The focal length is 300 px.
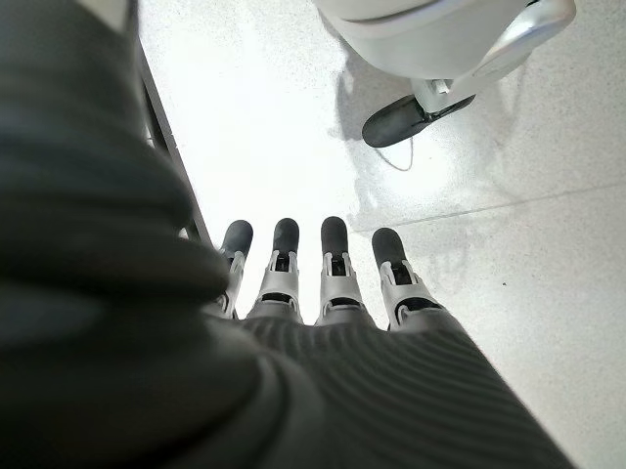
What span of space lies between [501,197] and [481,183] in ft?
0.15

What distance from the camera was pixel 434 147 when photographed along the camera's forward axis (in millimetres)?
603

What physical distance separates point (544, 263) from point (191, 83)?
794 mm

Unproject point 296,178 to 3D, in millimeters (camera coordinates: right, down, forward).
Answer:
(8, -82, 666)

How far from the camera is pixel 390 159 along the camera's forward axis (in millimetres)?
626

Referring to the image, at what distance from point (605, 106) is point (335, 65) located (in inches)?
18.11

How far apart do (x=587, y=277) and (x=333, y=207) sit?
0.48 m

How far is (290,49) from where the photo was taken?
0.63 m

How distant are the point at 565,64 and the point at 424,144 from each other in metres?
0.24

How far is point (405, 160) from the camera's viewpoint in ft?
2.04

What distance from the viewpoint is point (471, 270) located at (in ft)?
2.08

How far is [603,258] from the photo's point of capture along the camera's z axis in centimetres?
58.6

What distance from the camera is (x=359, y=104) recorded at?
2.036ft

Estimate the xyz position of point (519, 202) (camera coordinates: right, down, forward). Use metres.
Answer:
(0.423, -0.025, 0.595)

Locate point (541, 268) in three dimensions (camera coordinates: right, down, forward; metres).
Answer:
(0.474, 0.100, 0.610)

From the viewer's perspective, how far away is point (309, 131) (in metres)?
0.65

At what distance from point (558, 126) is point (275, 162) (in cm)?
51.0

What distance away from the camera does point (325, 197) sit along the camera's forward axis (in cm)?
66.5
